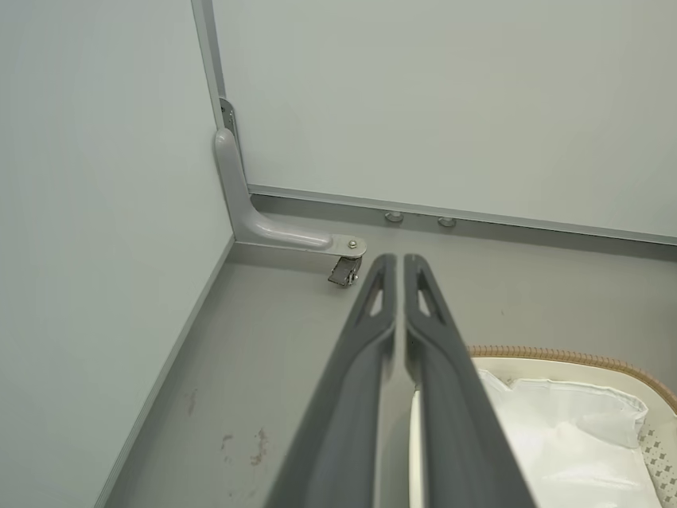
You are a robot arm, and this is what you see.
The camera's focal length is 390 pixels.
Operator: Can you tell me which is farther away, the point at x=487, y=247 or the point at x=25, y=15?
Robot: the point at x=487, y=247
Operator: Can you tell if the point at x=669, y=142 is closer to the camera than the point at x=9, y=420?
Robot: no
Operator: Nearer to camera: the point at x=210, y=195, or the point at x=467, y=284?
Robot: the point at x=210, y=195
